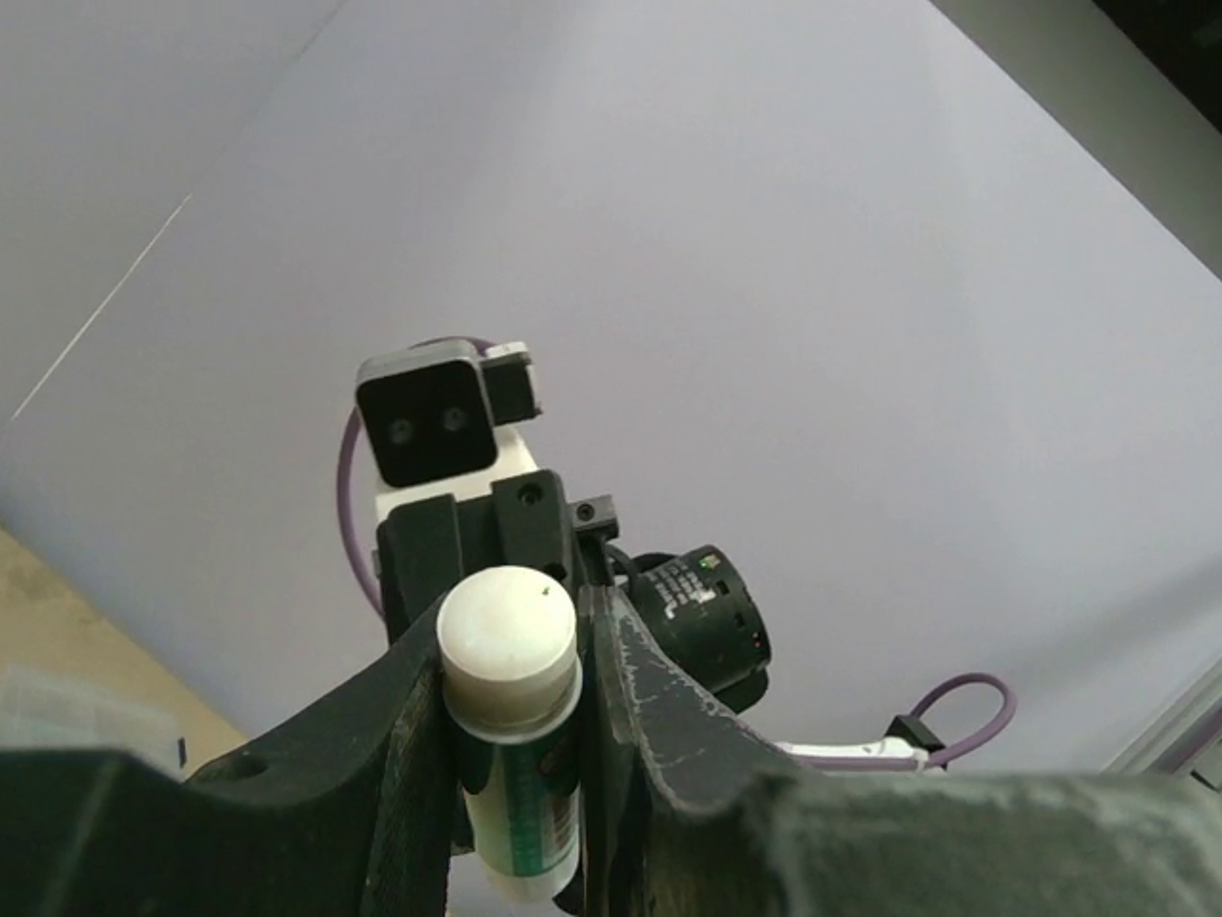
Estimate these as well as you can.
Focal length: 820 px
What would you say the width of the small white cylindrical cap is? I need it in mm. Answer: 17 millimetres
